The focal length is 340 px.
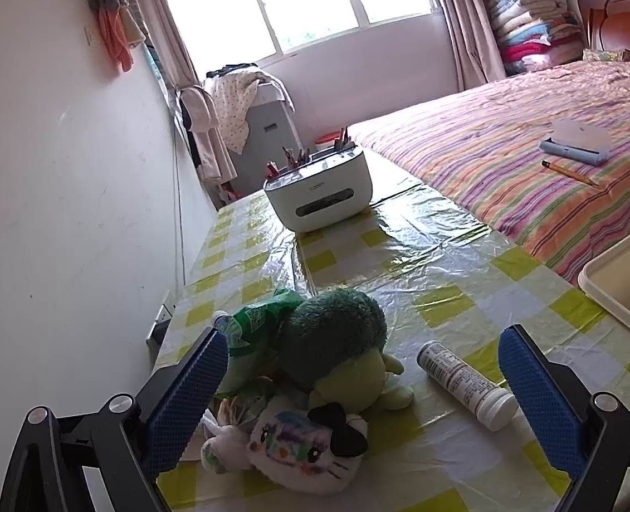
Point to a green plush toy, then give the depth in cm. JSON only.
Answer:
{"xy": [343, 347], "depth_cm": 26.1}

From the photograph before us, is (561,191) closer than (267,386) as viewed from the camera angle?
No

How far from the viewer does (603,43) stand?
1.389 m

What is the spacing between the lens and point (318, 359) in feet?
0.856

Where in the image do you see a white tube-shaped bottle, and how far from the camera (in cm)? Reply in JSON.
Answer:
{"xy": [465, 383], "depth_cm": 23.6}

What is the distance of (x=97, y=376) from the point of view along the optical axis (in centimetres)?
57.0

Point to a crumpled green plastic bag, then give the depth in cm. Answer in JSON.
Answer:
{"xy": [254, 325], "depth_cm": 24.9}

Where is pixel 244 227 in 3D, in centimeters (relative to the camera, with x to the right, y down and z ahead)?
(-18.4, -7.4, 88.4)

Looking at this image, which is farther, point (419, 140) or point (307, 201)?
point (419, 140)

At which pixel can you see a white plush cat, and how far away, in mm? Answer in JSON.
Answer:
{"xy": [299, 447], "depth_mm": 228}

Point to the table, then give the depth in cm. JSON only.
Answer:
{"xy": [448, 285], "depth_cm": 38.6}

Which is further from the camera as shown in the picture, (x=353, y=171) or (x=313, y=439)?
(x=353, y=171)

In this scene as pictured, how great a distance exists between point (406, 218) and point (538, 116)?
604 mm

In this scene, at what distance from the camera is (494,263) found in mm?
380

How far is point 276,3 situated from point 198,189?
1.842 meters

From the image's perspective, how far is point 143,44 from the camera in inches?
53.92

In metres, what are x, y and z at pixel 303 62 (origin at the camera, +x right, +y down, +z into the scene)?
(-0.138, -1.575, 2.496)

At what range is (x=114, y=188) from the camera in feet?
2.936

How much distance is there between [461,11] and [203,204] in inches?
101.00

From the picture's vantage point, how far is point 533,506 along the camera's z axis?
0.481ft

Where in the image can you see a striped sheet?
(610,134)

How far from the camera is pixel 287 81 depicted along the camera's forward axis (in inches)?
100.33

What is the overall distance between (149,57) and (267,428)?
182.3 centimetres
